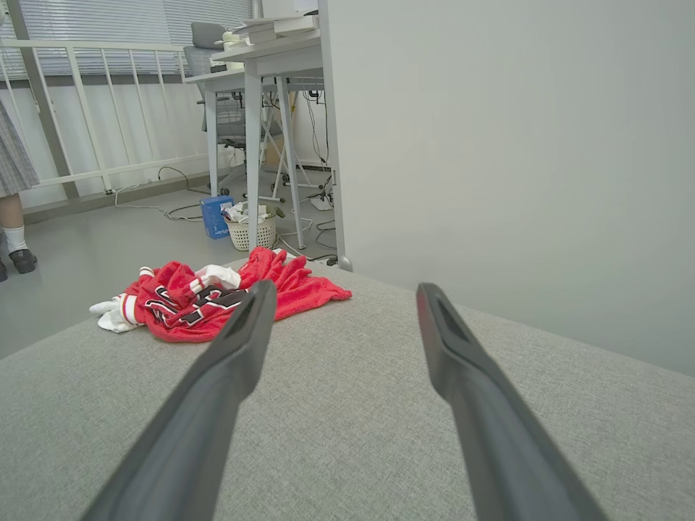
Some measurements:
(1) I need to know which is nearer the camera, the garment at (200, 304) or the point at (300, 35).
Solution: garment at (200, 304)
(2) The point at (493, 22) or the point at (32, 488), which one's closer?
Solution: point at (32, 488)
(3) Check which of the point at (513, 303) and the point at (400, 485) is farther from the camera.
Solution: point at (513, 303)
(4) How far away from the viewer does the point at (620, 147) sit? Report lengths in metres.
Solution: 0.444
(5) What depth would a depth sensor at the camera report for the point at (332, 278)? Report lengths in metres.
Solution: 0.531
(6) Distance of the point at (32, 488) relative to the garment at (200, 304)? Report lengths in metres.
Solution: 0.203
